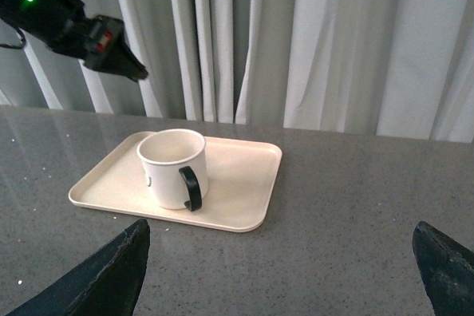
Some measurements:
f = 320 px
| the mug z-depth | 49.3cm |
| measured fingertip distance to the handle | 33.9cm |
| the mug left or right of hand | left |
